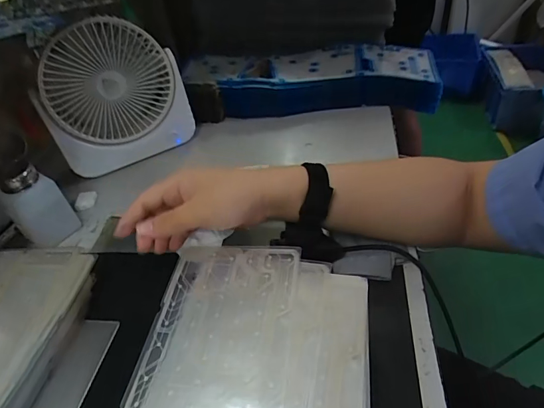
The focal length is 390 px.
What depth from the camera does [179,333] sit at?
33.4 cm

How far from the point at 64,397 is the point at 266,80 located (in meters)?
0.515

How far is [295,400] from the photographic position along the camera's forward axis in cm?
28.3

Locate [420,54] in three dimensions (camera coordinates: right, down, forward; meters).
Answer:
(0.274, -0.275, 0.702)

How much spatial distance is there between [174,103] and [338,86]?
277 millimetres

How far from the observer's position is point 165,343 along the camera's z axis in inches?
12.94

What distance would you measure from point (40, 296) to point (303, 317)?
0.250 m

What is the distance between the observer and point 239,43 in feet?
2.579

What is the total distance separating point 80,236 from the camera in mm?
511

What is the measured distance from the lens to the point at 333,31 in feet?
2.379

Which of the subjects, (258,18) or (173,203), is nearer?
(173,203)

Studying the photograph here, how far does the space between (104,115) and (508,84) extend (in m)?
2.400

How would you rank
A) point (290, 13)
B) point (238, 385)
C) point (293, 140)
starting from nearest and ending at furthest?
point (238, 385)
point (293, 140)
point (290, 13)

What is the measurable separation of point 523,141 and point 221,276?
8.364 ft

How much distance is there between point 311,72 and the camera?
0.678 m

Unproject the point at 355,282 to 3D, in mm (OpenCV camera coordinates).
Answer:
(78, 73, 358)

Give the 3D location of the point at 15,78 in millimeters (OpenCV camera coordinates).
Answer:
(-396, -194, 621)

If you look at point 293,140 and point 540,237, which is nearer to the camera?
point 540,237

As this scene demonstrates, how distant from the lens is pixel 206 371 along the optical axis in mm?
307

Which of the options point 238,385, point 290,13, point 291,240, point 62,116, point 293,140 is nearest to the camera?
point 238,385

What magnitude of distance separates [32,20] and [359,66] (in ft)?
1.653

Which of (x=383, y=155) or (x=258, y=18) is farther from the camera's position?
(x=258, y=18)

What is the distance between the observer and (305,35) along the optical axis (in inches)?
30.26
